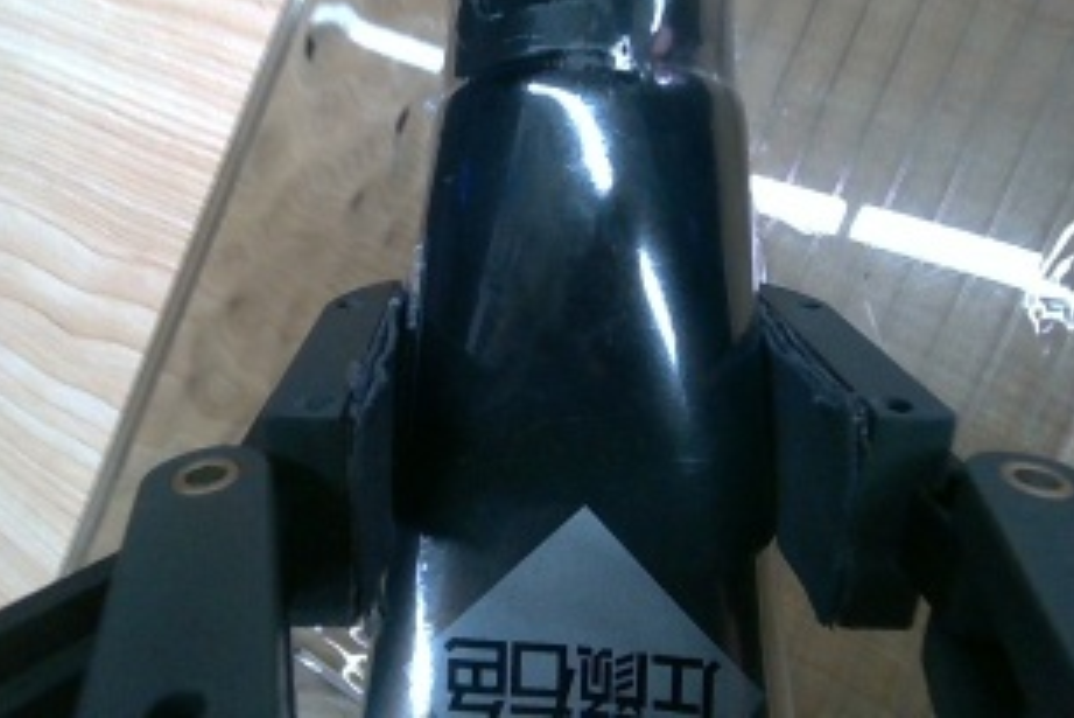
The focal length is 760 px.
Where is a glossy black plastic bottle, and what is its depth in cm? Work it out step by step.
Location: (582, 359)
Endpoints: (414, 292), (753, 317)
Size in pixels = √((753 - 414)² + (317 - 292)²) = 340 px
Actual size ≈ 3.8 cm
Depth = focal length · actual size / size in pixels = 760 · 3.8 / 340 = 8.5 cm
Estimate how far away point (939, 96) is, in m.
0.160
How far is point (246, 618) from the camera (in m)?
0.051
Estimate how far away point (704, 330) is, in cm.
7.9
